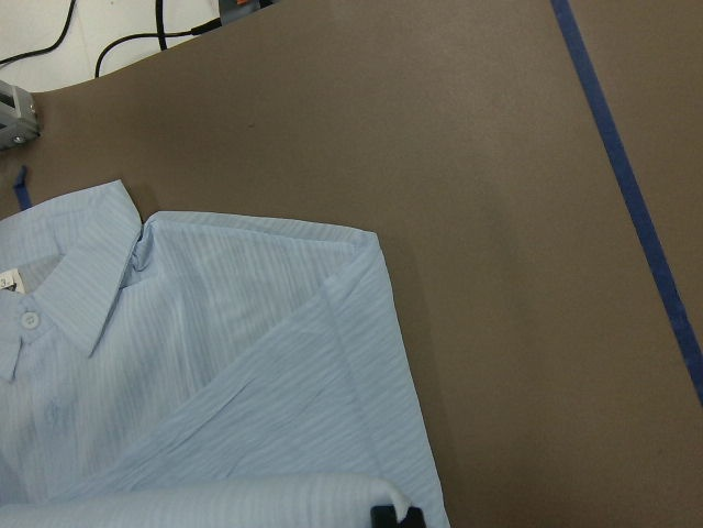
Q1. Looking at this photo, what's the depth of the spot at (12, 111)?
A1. I'd estimate 35.4 centimeters.

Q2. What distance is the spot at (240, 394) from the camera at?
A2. The camera is 33.2 centimeters from the spot at (240, 394).

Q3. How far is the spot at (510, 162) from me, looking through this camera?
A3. The camera is 31.6 centimeters from the spot at (510, 162).

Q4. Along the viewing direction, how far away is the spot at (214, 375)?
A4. 33.7 centimeters.

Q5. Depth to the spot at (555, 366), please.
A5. 29.9 centimeters from the camera.

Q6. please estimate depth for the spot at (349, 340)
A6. Roughly 31.0 centimeters.

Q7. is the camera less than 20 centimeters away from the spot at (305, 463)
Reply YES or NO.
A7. NO

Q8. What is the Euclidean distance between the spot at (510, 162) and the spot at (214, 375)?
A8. Around 23.5 centimeters, point to point.

